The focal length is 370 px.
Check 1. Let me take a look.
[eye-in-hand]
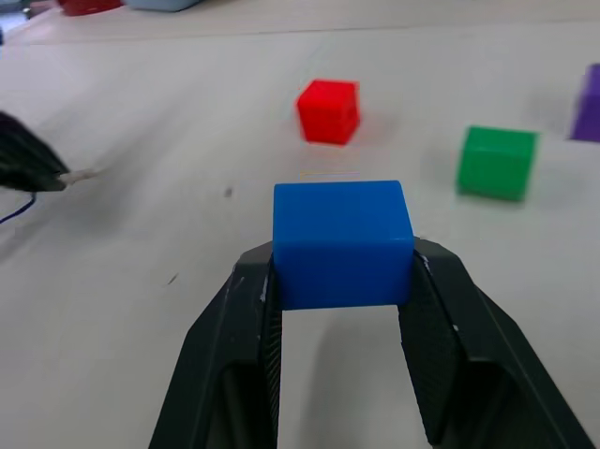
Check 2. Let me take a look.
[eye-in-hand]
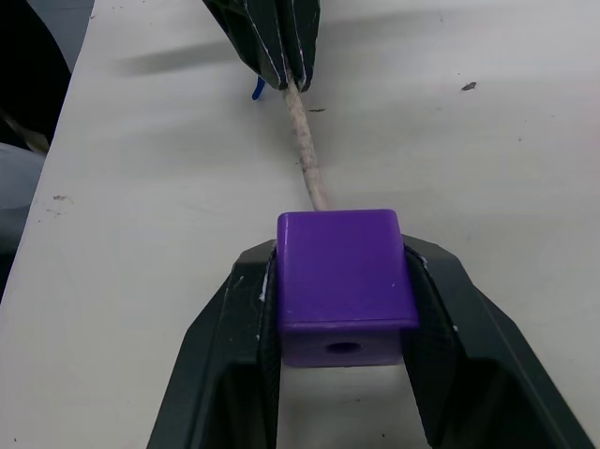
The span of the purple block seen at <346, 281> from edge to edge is 2.7 cm.
